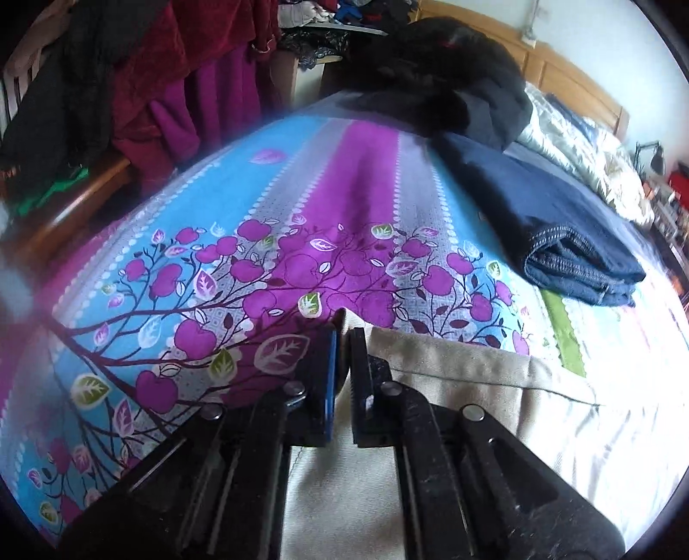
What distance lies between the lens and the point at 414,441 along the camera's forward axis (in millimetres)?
54

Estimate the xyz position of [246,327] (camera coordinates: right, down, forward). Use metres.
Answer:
(-0.052, 0.030, 0.139)

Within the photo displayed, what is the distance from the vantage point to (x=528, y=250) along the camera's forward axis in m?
0.19

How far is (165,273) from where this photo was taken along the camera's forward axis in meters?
0.15

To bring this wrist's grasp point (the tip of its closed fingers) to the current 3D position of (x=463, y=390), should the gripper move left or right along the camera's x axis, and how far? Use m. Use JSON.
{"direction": "right", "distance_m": 0.064}

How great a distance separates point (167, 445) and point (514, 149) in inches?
32.79

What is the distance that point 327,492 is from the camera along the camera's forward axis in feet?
0.28

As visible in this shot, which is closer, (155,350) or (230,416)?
(230,416)

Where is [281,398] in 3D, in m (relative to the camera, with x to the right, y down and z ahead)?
(-0.017, 0.037, 0.071)

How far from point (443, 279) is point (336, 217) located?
9.8 centimetres

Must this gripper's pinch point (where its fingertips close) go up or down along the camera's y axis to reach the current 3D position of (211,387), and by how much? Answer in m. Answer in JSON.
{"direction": "down", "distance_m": 0.022}

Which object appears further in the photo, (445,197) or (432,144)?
(432,144)

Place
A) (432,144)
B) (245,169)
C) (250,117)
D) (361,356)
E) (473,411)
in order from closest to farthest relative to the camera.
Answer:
(473,411), (361,356), (245,169), (432,144), (250,117)

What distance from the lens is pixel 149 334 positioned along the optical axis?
0.12m

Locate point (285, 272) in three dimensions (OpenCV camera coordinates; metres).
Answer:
(-0.036, -0.001, 0.170)

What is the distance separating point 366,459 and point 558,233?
244 millimetres

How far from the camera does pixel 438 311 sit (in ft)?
0.52

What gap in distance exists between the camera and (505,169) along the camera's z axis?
30.1 cm

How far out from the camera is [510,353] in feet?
0.45

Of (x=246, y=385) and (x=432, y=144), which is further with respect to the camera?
(x=432, y=144)

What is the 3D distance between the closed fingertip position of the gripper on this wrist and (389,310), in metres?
0.04

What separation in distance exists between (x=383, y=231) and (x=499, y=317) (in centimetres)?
11.1

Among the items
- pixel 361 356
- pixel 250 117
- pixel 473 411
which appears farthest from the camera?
pixel 250 117

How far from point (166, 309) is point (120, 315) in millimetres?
35

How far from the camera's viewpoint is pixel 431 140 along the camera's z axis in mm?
363

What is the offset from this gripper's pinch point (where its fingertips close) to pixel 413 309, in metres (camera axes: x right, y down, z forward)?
(0.045, -0.013, 0.028)
